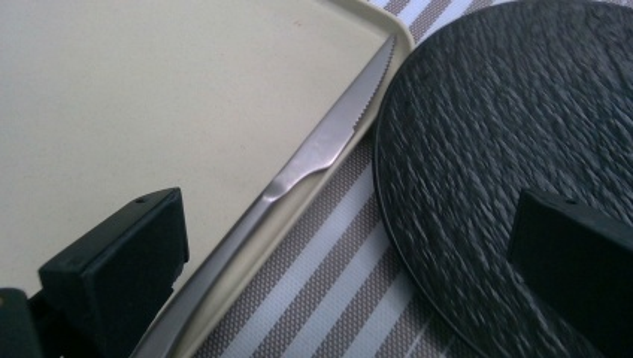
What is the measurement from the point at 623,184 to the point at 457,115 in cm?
8.6

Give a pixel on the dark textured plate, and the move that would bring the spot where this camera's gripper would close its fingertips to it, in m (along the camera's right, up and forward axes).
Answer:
(509,149), offset (0.092, 0.021, 0.056)

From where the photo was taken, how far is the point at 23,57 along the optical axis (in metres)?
0.215

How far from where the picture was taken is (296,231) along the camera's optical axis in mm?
172

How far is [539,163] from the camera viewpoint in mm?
166

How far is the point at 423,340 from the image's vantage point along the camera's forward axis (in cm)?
15.2

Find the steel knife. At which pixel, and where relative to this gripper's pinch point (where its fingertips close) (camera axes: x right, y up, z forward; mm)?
(321, 149), offset (-6, 23, 69)

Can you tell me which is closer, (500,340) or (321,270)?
(500,340)

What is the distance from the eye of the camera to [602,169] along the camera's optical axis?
0.537 feet

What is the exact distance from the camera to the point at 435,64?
0.179m

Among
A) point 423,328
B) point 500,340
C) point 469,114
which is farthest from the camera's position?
point 469,114

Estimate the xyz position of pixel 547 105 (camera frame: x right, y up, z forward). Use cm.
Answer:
(12.6, 4.0, 17.5)

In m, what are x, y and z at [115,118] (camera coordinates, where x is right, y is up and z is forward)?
(-0.122, 0.037, 0.197)

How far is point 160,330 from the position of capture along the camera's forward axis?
15.3 cm

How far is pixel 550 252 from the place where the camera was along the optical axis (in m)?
0.077

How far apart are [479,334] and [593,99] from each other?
5.61 inches

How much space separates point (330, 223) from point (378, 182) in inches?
1.43

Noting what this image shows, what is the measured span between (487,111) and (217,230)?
0.520ft

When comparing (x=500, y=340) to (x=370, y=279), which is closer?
(x=500, y=340)
